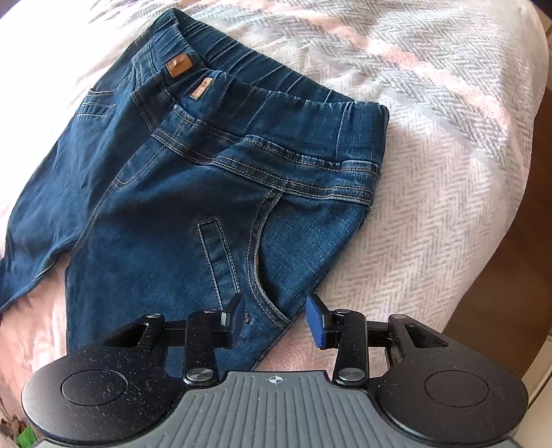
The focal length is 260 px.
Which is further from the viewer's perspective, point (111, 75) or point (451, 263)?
point (111, 75)

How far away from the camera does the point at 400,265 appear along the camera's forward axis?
0.191 m

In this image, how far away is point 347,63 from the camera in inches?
8.48

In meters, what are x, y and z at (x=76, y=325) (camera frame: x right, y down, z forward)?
(-0.266, 0.116, 0.248)

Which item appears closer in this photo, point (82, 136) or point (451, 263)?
point (451, 263)

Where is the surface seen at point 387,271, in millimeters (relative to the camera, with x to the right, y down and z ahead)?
(88, 27, 194)

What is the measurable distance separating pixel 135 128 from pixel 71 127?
21.3 centimetres

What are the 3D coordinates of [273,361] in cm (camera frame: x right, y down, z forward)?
(-0.4, 10.9, 20.9)

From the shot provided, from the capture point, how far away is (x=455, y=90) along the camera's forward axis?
17.7 centimetres

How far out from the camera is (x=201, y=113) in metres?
0.208

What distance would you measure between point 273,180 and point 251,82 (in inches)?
4.20

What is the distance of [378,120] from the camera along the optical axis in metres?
0.168

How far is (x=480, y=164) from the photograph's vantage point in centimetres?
16.6

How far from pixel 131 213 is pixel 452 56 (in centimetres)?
38.1

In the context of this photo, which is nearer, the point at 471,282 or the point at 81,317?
the point at 471,282

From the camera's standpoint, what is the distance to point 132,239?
22.8 cm

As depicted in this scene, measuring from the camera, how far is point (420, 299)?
18.4 cm

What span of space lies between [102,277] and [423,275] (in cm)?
32.1

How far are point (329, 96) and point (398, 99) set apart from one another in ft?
0.221

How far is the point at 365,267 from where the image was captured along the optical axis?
0.642 feet

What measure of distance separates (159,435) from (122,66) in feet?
1.457
